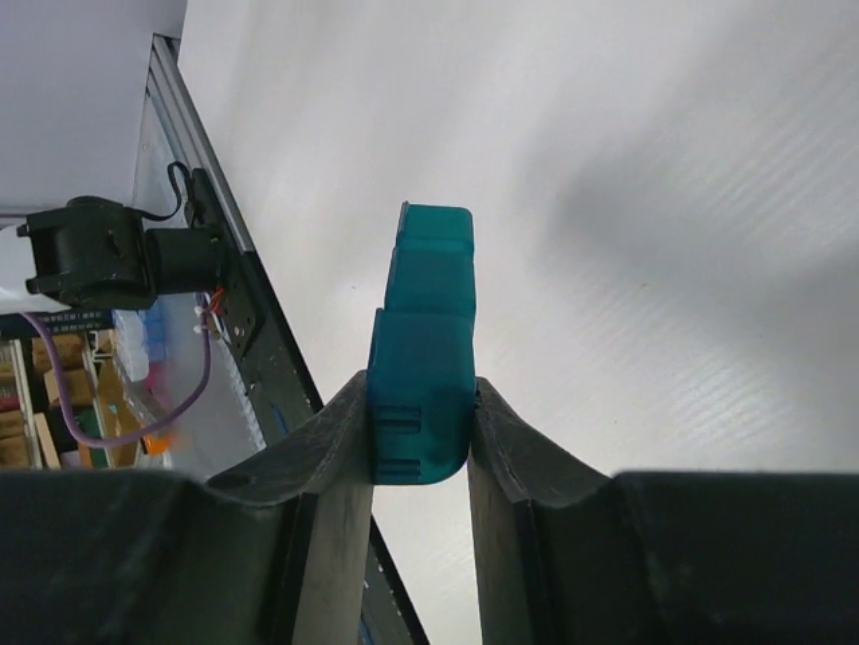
Check whether the strip at (423, 335) measures more than 4 cm from side to side.

nope

Tell me the distance from the viewpoint to the strip at (423, 335). Roughly is fine.

about 12 cm

